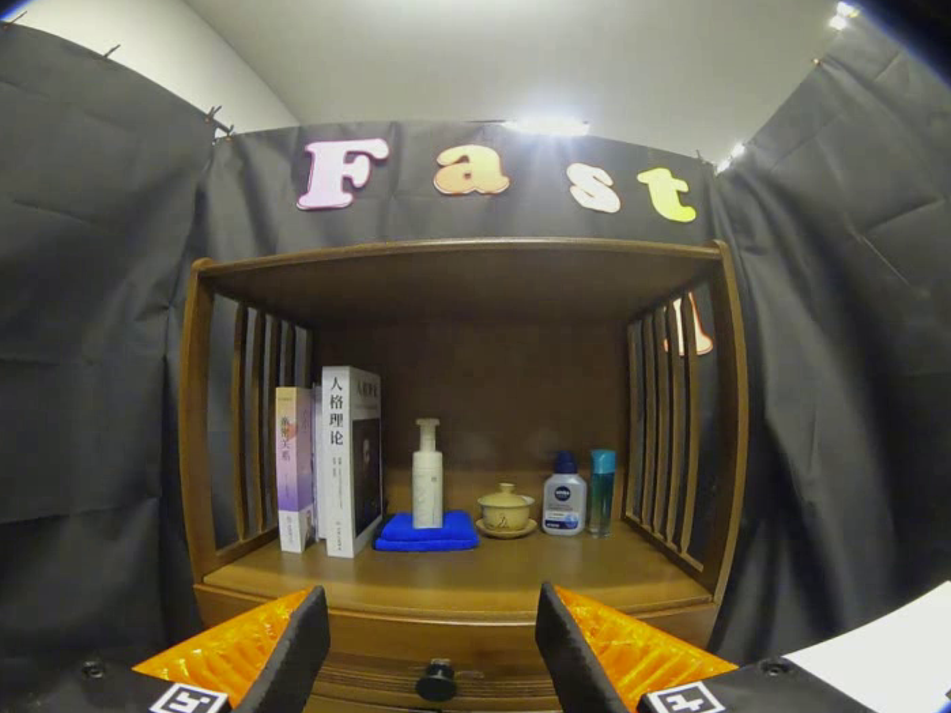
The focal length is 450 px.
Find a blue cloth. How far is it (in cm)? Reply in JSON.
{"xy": [457, 536], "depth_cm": 55.7}
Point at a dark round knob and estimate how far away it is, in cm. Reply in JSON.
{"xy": [438, 686], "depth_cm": 32.4}
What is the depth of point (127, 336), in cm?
82.6
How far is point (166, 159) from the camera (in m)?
0.91
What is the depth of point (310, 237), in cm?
118.6
